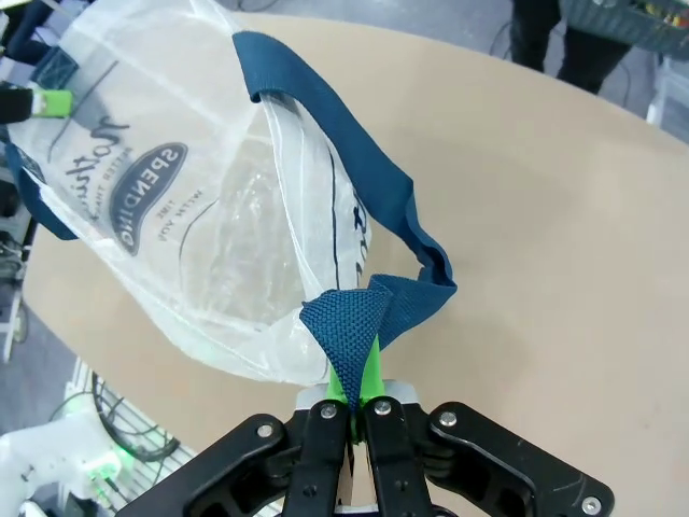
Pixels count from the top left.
depth check: point (x=127, y=358) vs point (x=436, y=175), which is farther
Point (x=127, y=358)
depth check: point (x=101, y=298) vs point (x=572, y=374), which is farther
Point (x=101, y=298)
depth check: point (x=145, y=452) vs point (x=64, y=357), which is farther
Point (x=64, y=357)
How far is point (x=621, y=262) from where the picture was taken?
Approximately 35.3 cm
Roughly how far is point (x=621, y=262) from point (x=572, y=374) in the actual scene?
Approximately 13.5 cm
